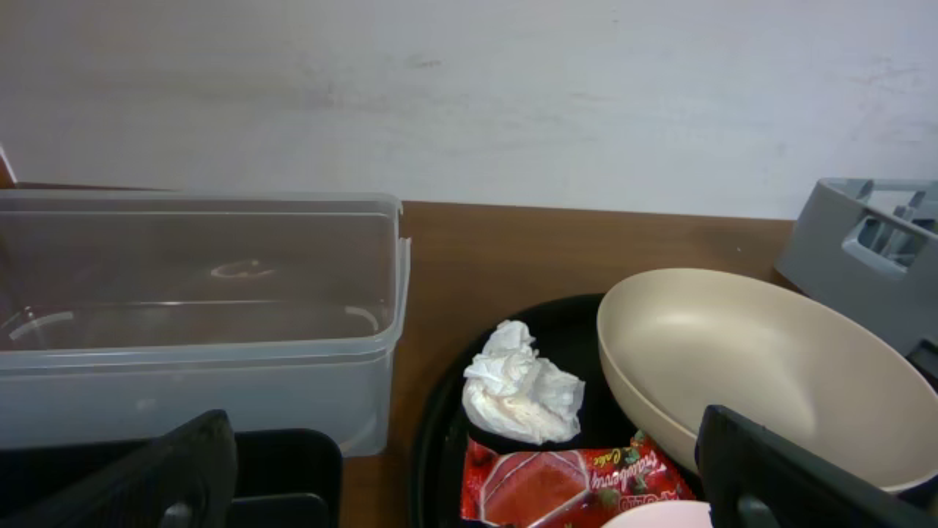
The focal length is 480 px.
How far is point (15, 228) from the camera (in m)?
0.347
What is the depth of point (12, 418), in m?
0.221
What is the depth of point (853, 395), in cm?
32.0
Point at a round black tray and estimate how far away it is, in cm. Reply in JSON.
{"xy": [559, 320], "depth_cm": 40.8}
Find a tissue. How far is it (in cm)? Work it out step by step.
Pixel: (522, 396)
Opposite edges: (479, 354), (566, 441)
Size in pixels = √((566 − 479)² + (441 − 354)²) = 123 px
Real size ≈ 7.6 cm
Distance from the camera = focal length × real size ÷ size in pixels = 480 × 7.6 ÷ 123 = 29.7 cm
